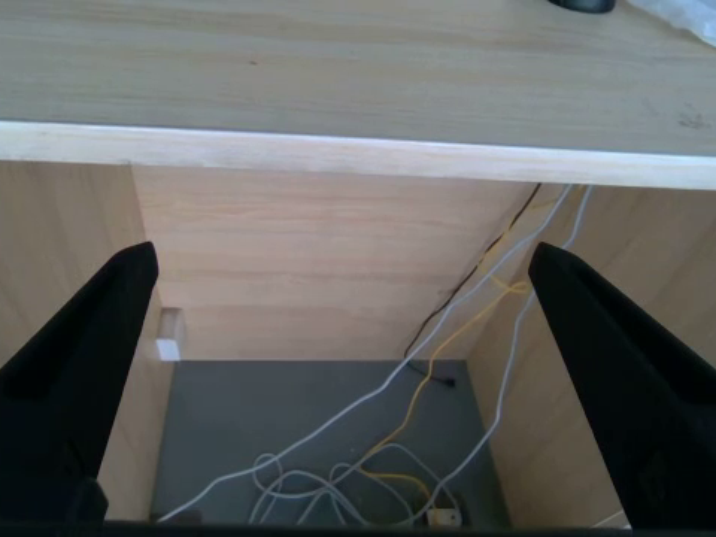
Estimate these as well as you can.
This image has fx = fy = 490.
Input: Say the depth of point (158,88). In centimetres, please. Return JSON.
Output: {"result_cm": 22.5}
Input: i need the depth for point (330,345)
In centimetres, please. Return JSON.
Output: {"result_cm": 115.8}
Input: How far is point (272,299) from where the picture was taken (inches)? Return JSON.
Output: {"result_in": 40.1}
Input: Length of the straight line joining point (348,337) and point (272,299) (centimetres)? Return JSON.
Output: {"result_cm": 22.2}
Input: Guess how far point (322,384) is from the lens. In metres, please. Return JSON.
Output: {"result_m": 1.152}
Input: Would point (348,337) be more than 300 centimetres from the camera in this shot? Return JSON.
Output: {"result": false}
